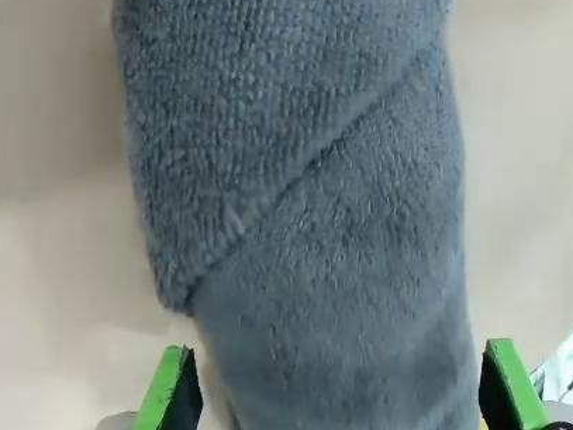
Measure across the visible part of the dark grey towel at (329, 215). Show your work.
Physical size ≈ 8.6 cm
Edges: (142, 227), (464, 208)
Size in the image = √((464 − 142)² + (227 − 208)²) = 323 px
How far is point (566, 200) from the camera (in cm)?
29.4
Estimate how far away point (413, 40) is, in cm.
11.9
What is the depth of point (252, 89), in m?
0.109
